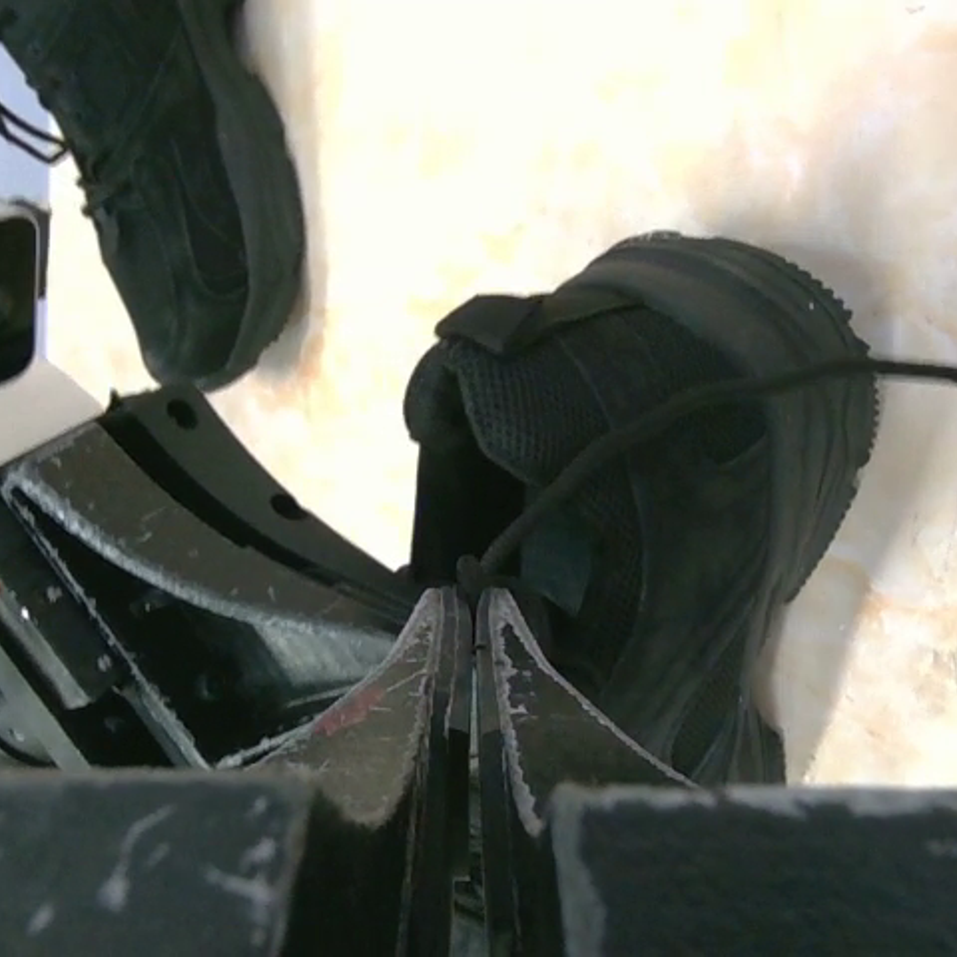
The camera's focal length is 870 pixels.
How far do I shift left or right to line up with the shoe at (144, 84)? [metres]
Left by 0.144 m.
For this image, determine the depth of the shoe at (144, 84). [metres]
Roughly 0.364 m.
